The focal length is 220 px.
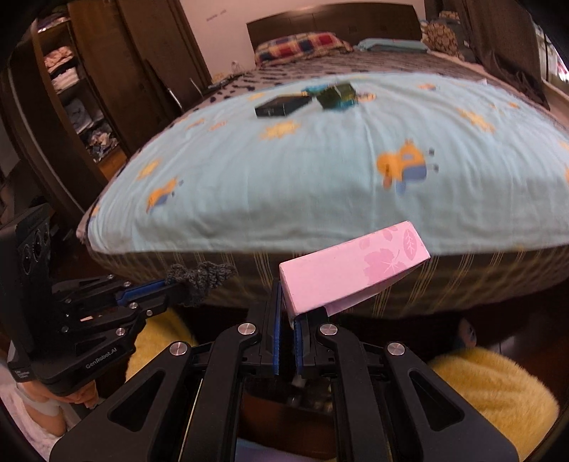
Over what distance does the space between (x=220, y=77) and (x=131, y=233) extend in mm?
2097

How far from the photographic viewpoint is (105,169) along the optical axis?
0.976 m

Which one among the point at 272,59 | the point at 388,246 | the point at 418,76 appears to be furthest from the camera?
the point at 272,59

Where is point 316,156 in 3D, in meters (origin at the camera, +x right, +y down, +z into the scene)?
(0.032, -0.074, 0.201)

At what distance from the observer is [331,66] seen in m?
0.685

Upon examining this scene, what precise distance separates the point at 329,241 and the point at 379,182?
0.216 ft

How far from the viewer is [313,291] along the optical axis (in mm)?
90

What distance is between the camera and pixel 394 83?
33.1 cm

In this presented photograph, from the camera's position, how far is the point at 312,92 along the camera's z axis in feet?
1.169

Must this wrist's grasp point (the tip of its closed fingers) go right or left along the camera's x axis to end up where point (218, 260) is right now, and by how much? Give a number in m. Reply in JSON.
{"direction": "left", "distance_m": 0.072}

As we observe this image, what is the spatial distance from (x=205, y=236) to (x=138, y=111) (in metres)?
1.500

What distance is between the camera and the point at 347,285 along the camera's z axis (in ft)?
0.294

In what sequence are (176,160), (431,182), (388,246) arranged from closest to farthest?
1. (388,246)
2. (431,182)
3. (176,160)

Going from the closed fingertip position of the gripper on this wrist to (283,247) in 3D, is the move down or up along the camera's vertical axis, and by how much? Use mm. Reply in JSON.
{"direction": "up", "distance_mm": 24}

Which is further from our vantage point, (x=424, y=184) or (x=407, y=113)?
(x=407, y=113)

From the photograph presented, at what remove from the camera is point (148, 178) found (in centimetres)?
33.9

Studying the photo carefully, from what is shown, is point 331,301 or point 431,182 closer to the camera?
point 331,301

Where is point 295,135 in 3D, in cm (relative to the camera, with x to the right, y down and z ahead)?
(1.5, -12.0, 25.0)

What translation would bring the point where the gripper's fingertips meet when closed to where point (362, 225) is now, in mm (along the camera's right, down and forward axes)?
(63, -43, 41)

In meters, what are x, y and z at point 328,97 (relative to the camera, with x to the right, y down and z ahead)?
(0.068, -0.205, 0.279)

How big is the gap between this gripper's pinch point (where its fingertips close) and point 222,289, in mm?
167

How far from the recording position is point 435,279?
0.566 feet

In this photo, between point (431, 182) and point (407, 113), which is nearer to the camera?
point (431, 182)

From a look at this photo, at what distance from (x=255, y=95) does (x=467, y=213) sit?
606 mm

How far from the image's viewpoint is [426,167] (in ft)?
0.506

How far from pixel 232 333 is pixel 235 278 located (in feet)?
0.560

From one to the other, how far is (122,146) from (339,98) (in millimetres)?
1421
